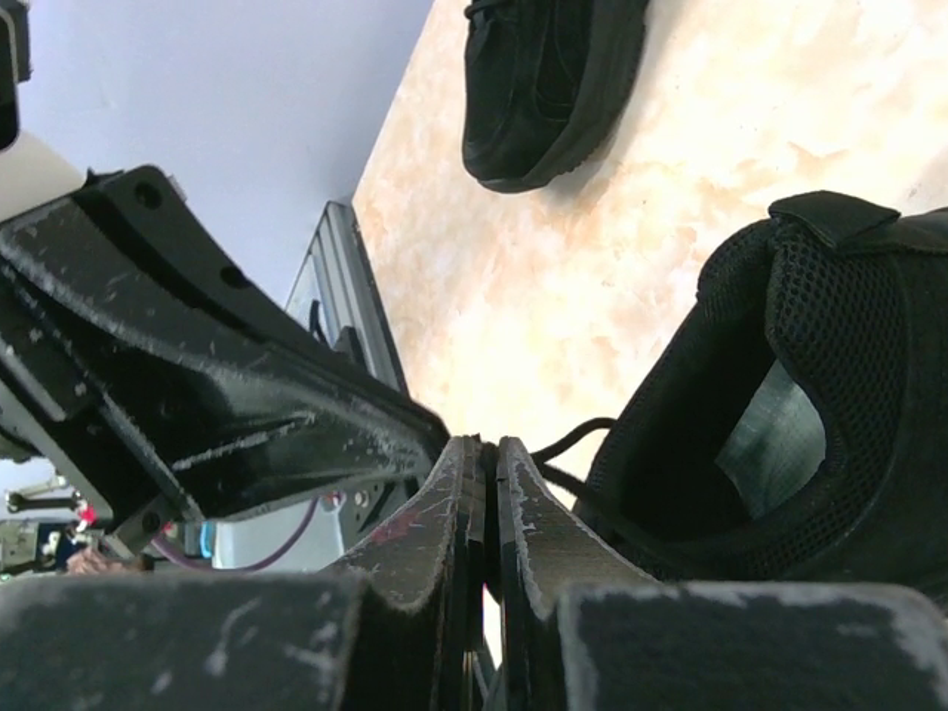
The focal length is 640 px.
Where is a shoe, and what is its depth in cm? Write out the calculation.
Location: (553, 51)
Edges: (466, 93), (626, 97)
Span in the image = sqrt((626 - 466)**2 + (97 - 93)**2) = 160 px
Physical span ~ 8.6 cm
Distance from the camera = focal length * physical span / span in the image = 640 * 8.6 / 160 = 34.4 cm
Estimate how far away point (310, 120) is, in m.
0.69
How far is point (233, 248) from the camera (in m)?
0.77
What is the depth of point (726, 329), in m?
0.16
